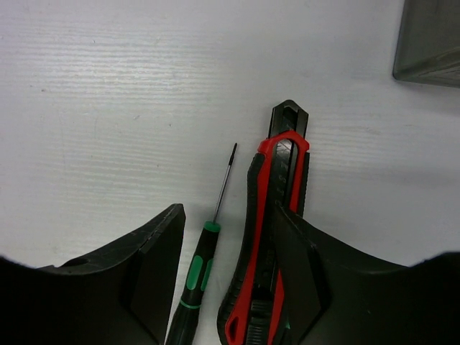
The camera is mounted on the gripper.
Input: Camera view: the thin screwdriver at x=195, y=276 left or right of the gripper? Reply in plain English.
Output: In this image, the thin screwdriver at x=195, y=276 sits on the gripper's left.
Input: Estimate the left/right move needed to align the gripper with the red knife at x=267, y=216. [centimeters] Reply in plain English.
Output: The side offset from the fingertips to the red knife at x=267, y=216 works out to 2.2 cm to the right.
